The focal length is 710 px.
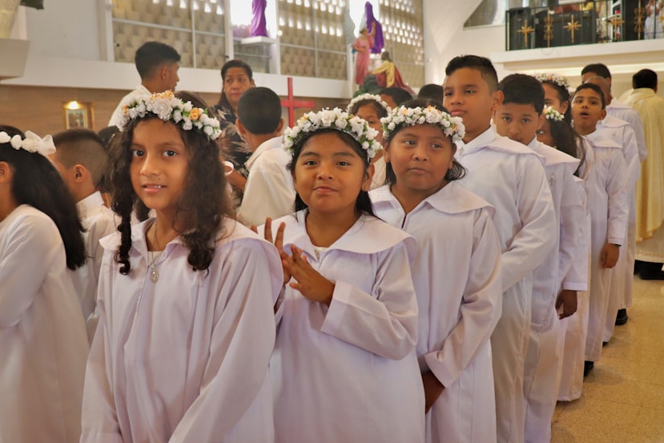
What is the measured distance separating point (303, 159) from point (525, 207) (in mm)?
1359

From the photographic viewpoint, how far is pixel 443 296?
257 cm

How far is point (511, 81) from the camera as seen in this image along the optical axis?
3.65 meters

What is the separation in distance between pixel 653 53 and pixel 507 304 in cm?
1315

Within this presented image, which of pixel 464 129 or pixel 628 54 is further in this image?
pixel 628 54

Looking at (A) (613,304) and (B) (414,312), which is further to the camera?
(A) (613,304)

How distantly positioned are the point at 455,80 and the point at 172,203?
1.70 meters

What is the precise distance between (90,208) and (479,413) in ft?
6.27

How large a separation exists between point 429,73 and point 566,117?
1641 centimetres

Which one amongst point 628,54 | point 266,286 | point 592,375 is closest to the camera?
point 266,286

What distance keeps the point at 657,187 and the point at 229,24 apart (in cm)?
828

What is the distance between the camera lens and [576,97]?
18.0 ft

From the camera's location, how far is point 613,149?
513 cm

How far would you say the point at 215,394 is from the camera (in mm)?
1829

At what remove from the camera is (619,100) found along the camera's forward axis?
7.73 m

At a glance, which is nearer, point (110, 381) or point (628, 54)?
point (110, 381)

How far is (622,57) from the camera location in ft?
48.4

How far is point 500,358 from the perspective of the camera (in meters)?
3.13

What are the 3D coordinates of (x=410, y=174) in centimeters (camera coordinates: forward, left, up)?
(258, -29, 17)

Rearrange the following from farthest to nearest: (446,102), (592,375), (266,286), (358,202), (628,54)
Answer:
(628,54)
(592,375)
(446,102)
(358,202)
(266,286)

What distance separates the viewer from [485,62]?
10.8 ft

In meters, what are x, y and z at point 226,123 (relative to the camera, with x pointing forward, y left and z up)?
(4.70, 0.70, 0.65)

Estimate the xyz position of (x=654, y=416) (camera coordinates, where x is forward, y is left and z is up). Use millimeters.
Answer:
(4088, -1881, -1134)
